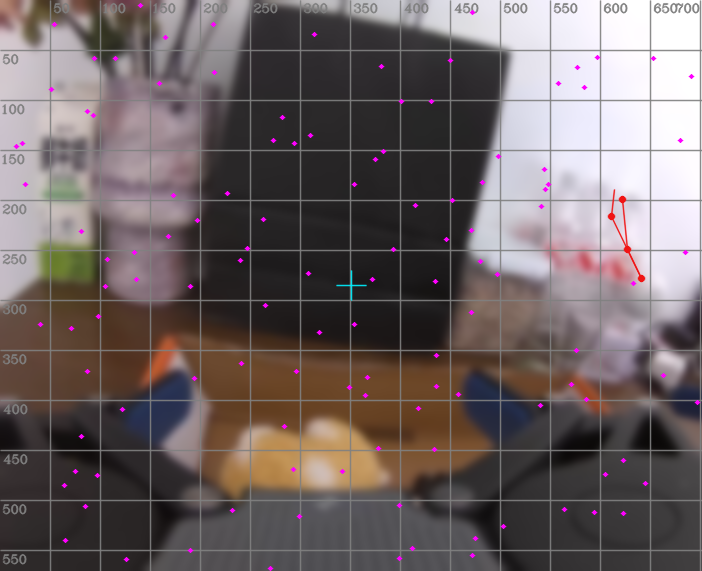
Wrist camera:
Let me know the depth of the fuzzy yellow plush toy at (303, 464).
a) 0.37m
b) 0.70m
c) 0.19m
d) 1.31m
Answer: c)
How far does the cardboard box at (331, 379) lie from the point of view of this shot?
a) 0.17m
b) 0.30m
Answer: b)
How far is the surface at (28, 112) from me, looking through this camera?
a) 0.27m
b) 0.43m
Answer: b)
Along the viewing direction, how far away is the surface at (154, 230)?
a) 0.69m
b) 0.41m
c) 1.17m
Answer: b)
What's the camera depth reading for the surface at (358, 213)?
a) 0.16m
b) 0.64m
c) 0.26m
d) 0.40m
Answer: d)
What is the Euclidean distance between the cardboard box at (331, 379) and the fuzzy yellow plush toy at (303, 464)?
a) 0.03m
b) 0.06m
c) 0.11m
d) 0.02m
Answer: c)
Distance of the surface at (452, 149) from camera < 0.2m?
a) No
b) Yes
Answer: a)
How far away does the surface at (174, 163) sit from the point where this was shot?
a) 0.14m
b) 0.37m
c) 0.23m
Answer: b)
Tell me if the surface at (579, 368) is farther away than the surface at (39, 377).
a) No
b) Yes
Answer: b)
